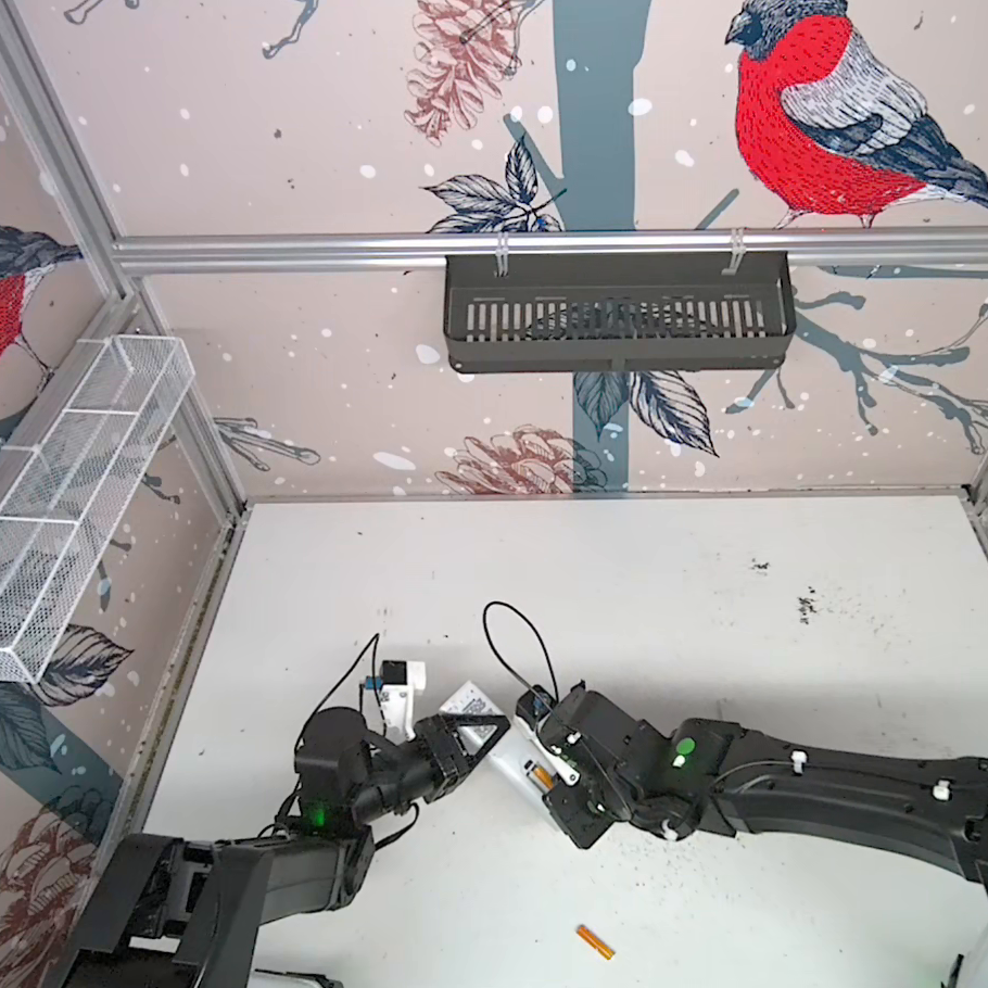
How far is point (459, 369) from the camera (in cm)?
94.6
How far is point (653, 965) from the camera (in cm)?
81.8
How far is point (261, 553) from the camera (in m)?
1.21
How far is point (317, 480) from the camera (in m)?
1.27
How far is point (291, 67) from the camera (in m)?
0.84
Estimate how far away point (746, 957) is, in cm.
81.5
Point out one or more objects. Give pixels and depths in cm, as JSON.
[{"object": "orange battery near front rail", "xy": [582, 931], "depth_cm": 82.8}, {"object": "white wire mesh basket", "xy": [12, 598], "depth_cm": 73.3}]
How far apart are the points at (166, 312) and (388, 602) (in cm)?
48.6
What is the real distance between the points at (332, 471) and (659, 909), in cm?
82.0
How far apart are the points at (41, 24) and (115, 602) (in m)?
0.63
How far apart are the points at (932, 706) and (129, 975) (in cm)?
90.2
